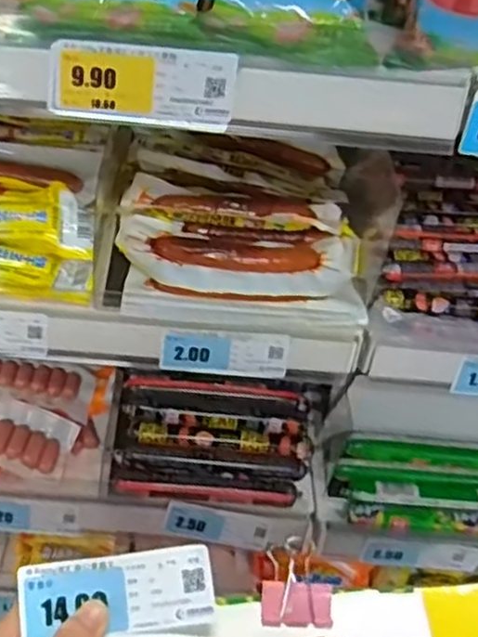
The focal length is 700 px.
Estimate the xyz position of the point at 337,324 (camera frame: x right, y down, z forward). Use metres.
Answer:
(0.076, 0.004, 0.561)

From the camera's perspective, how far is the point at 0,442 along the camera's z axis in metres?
0.65

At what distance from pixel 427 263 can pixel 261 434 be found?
0.22m

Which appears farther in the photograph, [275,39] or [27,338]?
[27,338]

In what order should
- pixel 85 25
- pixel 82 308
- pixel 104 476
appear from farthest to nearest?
pixel 104 476 > pixel 82 308 > pixel 85 25

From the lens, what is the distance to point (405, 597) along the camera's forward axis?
0.42m

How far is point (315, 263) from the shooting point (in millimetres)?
566

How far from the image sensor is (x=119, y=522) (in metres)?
0.66

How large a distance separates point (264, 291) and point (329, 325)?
0.06 meters

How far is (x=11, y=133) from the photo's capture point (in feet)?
2.08

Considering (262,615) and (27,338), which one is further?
(27,338)

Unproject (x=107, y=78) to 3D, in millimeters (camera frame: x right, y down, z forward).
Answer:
(-73, -134, 379)

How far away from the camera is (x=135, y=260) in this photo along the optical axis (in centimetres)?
55.2

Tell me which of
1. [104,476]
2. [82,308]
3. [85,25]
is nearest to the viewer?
[85,25]

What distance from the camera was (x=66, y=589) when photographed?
1.217 feet

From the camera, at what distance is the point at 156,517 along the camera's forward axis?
66.0 cm

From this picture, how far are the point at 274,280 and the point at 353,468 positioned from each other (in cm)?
23.3

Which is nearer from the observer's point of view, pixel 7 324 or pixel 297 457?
pixel 7 324

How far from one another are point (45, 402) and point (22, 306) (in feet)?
0.58

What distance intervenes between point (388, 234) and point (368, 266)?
41 millimetres

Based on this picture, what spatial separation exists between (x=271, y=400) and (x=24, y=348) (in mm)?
250

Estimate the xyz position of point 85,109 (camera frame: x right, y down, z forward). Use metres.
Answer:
(-0.087, -0.119, 0.385)

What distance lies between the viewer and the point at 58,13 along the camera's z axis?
36.7cm
